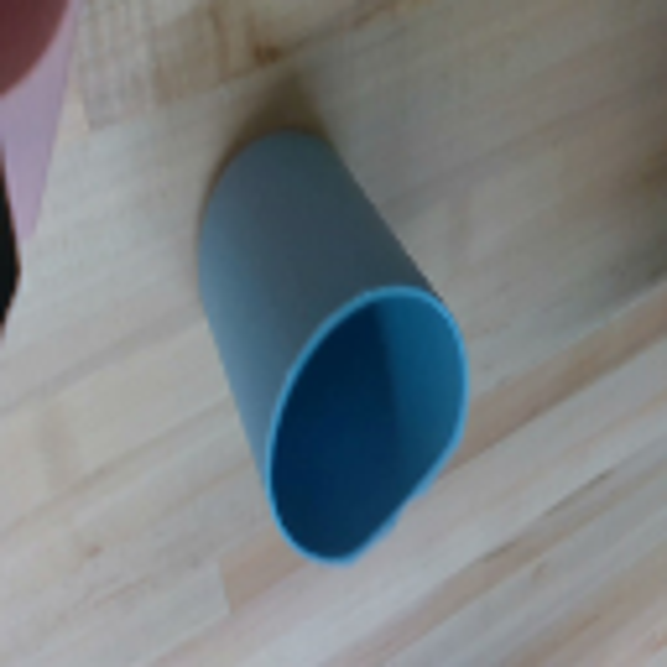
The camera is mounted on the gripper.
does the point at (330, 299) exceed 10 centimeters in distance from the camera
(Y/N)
Y
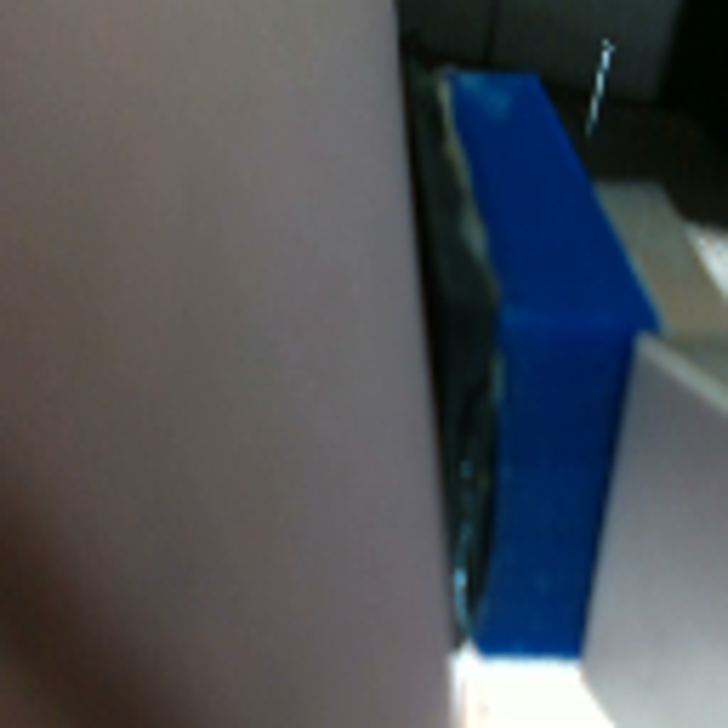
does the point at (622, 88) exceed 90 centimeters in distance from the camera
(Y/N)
N
